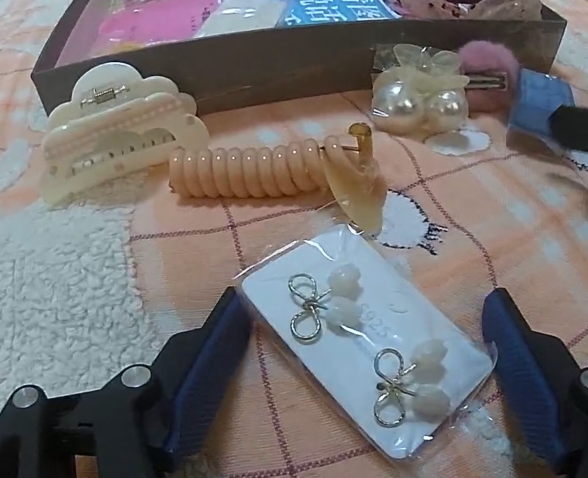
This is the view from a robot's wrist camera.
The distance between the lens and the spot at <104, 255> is 12.7 cm.
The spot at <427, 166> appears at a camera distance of 15.4 cm.
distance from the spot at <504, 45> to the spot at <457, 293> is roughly 16.0 cm
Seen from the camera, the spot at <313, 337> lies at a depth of 9.6 cm.
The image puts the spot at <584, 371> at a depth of 6.7 cm.
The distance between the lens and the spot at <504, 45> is 19.0 cm.
